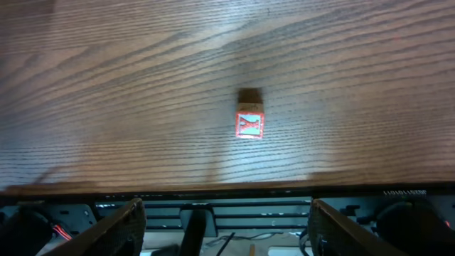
how far in front of the tool tip is the block, along the approach
Answer:
15.0 cm
The block: left or right of the hand?
Answer:
right
